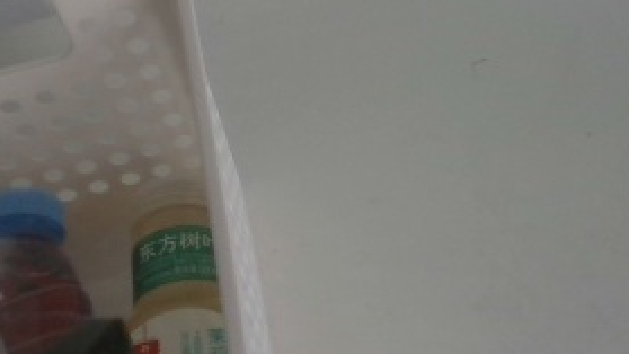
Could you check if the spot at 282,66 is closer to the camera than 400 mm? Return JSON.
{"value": false}
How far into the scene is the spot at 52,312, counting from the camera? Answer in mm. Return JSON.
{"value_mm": 387}
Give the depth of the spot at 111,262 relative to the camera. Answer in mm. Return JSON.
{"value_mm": 481}
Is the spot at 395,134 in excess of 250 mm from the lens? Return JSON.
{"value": true}
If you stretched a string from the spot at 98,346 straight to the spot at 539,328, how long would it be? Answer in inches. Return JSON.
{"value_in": 13.4}
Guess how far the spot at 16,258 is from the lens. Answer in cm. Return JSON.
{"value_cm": 39.8}
